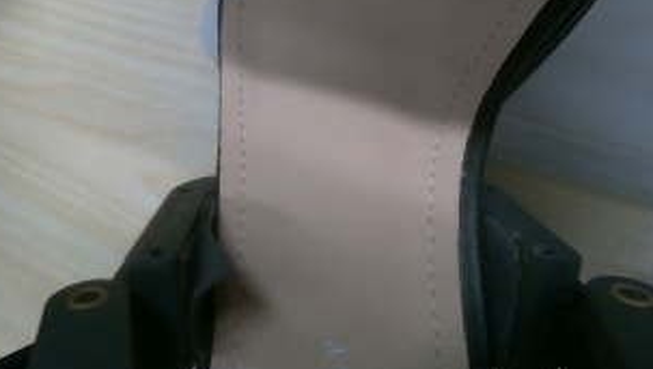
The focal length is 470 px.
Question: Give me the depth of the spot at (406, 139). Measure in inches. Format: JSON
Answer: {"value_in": 3.4}

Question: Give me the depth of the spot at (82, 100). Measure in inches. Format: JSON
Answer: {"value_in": 7.9}

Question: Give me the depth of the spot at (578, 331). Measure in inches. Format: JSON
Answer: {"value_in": 2.7}

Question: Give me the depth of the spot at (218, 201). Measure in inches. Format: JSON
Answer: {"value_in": 3.4}

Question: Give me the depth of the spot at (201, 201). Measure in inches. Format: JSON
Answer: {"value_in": 3.3}

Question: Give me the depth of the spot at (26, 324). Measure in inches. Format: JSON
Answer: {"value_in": 7.2}

